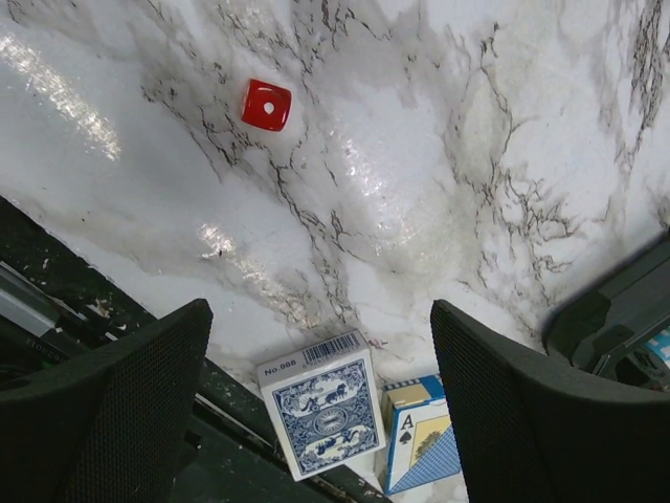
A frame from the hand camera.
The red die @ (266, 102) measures 17 mm across.
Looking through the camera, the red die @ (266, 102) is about 165 mm away.
